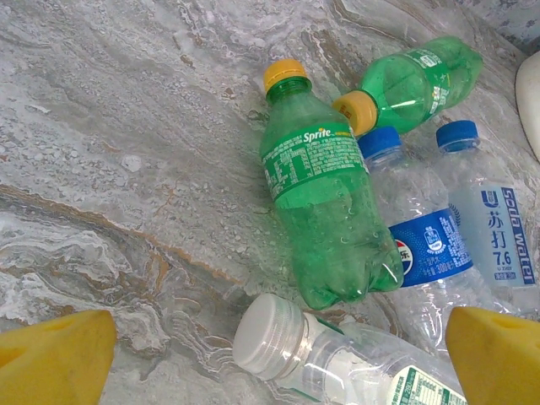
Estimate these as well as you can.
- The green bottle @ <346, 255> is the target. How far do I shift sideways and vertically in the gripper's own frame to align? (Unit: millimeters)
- Right by 35 mm, then down by 27 mm
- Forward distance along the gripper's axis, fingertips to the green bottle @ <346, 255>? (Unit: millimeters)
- Around 75 mm
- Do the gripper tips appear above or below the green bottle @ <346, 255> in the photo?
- Below
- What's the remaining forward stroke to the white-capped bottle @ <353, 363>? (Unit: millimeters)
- Around 50 mm
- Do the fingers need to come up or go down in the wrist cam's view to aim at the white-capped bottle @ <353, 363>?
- Down
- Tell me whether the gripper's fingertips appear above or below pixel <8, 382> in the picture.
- Above
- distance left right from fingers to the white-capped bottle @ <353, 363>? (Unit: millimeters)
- Right by 39 mm
